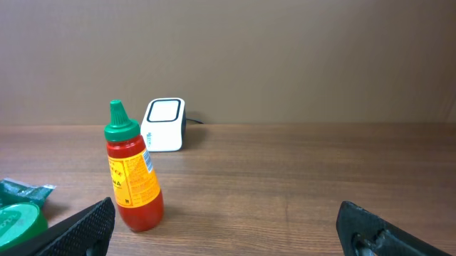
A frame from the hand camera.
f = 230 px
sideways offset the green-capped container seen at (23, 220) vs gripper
21.1 centimetres to the left.
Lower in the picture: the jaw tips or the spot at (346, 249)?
The spot at (346, 249).
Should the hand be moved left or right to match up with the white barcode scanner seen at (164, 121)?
Left.
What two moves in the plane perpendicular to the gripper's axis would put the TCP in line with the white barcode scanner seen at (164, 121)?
14.0 centimetres to the left, then 13.0 centimetres down.
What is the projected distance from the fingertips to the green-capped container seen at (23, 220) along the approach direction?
10.3 centimetres.
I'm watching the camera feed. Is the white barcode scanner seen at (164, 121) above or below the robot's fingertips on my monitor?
Above.
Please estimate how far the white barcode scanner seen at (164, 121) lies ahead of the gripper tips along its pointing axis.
40.1 centimetres.
